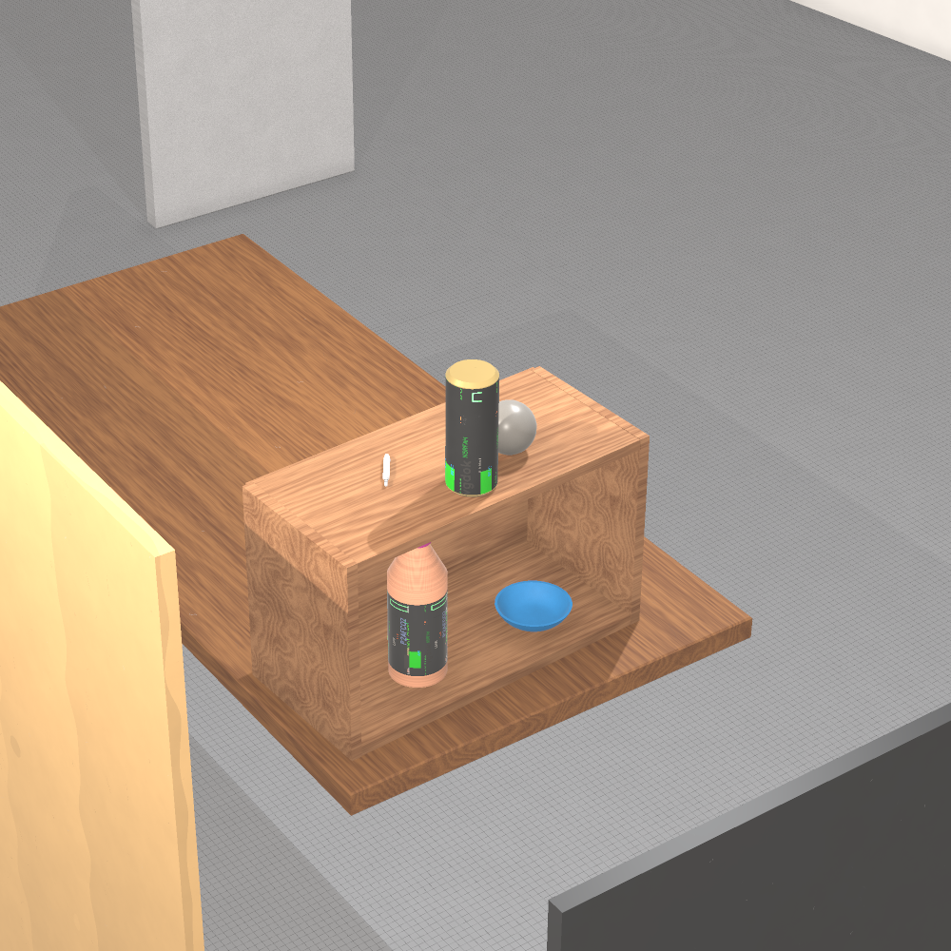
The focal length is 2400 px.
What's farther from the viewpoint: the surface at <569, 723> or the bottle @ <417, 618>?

surface at <569, 723>

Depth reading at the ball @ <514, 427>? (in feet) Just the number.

8.0

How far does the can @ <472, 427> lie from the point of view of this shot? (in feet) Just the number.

7.8

